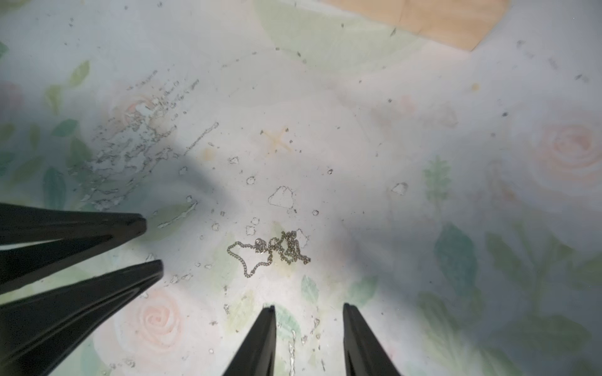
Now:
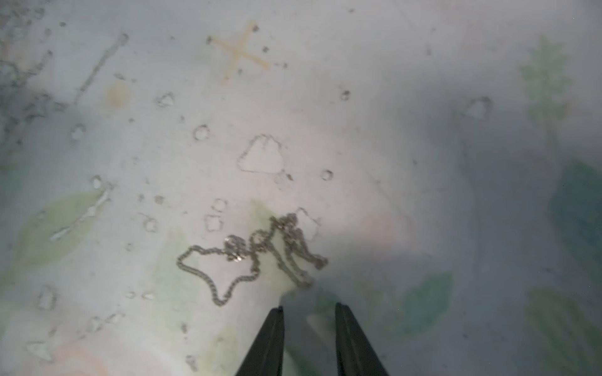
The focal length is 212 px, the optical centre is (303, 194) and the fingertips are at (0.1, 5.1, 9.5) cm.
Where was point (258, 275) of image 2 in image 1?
[271, 263]
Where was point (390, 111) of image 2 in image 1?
[353, 183]
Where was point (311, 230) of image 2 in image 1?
[303, 241]
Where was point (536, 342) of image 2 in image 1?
[421, 323]
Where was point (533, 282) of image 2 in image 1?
[422, 288]
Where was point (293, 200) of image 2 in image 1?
[295, 223]
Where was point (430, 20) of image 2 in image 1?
[379, 138]
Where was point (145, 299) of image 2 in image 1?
[206, 268]
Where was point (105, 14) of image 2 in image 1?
[208, 110]
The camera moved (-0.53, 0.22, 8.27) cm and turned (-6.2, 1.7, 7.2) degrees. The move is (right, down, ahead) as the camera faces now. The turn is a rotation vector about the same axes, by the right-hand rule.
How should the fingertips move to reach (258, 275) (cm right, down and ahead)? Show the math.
Same point in image 1: (271, 263)
Lens distortion: small
Without the rotation = (271, 263) rotated by (6.2, -1.7, -7.2) degrees = (273, 242)
Parallax in y = 242 − 275 = -33 px
Pixels from centre = 242 − 194 = 48 px
Depth = (focal length × move down − pixels from centre × move ahead) ÷ parallax = (212 × 0.22 − 48 × 8.27) ÷ (-33) = (46.64 − 396.96) ÷ (-33) = -350.32 ÷ (-33) = 10.6 cm
Right of the camera ≈ -2.3 cm
Down from the camera ≈ 3.8 cm
From the fingertips = (right, down, depth) − fingertips = (-2.3, 3.8, 10.6) − (0.1, 5.1, 9.5) = (-2.4, -1.3, 1.1) cm
Between the fingers? no
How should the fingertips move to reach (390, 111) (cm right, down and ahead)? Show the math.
Same point in image 1: (353, 183)
Lens distortion: small
Without the rotation = (353, 183) rotated by (6.2, -1.7, -7.2) degrees = (344, 154)
Parallax in x = 344 − 390 = -46 px
Pixels from centre = 344 − 303 = 41 px
Depth = (focal length × move right − pixels from centre × move ahead) ÷ parallax = (212 × (-0.53) − 41 × 8.27) ÷ (-46) = (-112.36 − 339.07) ÷ (-46) = -451.43 ÷ (-46) = 9.8 cm
Right of the camera ≈ 4.0 cm
Down from the camera ≈ -3.6 cm
From the fingertips = (right, down, depth) − fingertips = (4.0, -3.6, 9.8) − (0.1, 5.1, 9.5) = (3.9, -8.7, 0.3) cm
Between the fingers? no
